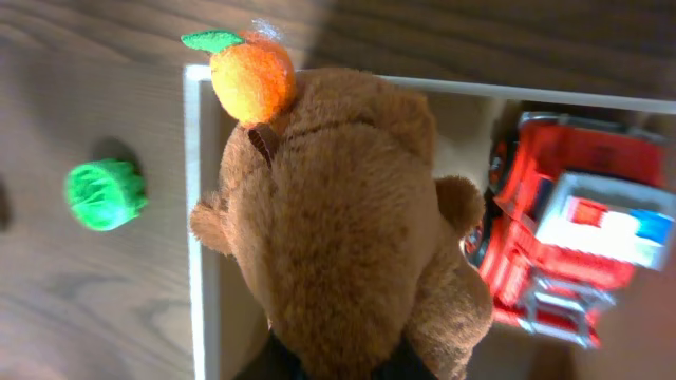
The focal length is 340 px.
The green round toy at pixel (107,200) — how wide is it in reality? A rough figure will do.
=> 2 in
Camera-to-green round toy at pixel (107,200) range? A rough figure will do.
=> 9 in
